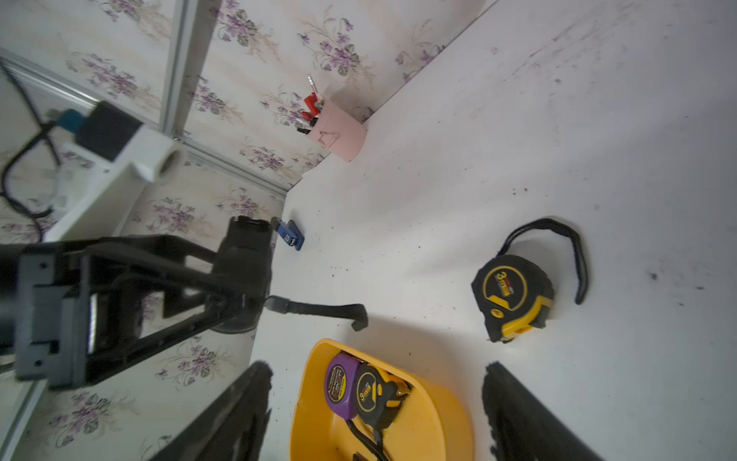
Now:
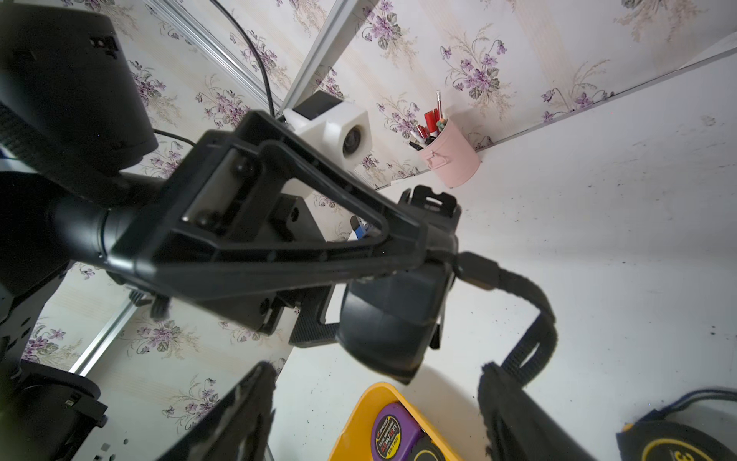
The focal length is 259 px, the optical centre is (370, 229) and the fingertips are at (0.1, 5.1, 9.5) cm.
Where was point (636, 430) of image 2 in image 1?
[479, 274]
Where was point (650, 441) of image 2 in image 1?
[486, 276]
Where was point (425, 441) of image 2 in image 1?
[363, 368]
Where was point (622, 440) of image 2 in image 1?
[473, 285]
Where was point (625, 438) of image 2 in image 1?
[475, 282]
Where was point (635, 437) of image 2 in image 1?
[479, 278]
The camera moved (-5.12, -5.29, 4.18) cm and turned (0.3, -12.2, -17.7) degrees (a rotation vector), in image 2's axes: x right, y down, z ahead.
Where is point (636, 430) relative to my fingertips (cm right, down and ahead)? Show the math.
Match in image 1: (479, 274)
Lens distortion: small
Corrected for the turn = (479, 274) rotated by (-0.3, 12.2, 17.7) degrees = (528, 325)
Shift in x = 528 - 636 = -108 px
Pixels from centre = 528 - 370 = 158 px
Depth = (focal length × move right - pixels from centre × move ahead) / shift = (259 × (-5.12) - 158 × 4.18) / (-108) = (-1326.08 - 660.44) / (-108) = -1986.52 / (-108) = 18.4 cm
Right of the camera ≈ 18.9 cm
Down from the camera ≈ 13.4 cm
From the fingertips = (right, down, depth) - fingertips = (18.9, 13.4, 18.4) - (0.1, 5.1, 9.5) = (18.8, 8.3, 8.9) cm
If I closed now, would that point be between the fingertips? no
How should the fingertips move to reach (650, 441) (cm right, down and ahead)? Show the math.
Match in image 1: (486, 276)
Lens distortion: small
Corrected for the turn = (486, 276) rotated by (-0.3, 12.2, 17.7) degrees = (536, 330)
Shift in x = 536 - 650 = -114 px
Pixels from centre = 536 - 370 = 166 px
Depth = (focal length × move right - pixels from centre × move ahead) / shift = (259 × (-5.12) - 166 × 4.18) / (-114) = (-1326.08 - 693.88) / (-114) = -2019.96 / (-114) = 17.7 cm
Right of the camera ≈ 19.1 cm
Down from the camera ≈ 13.6 cm
From the fingertips = (right, down, depth) - fingertips = (19.1, 13.6, 17.7) - (0.1, 5.1, 9.5) = (19.0, 8.5, 8.2) cm
If I closed now, would that point be between the fingertips? no
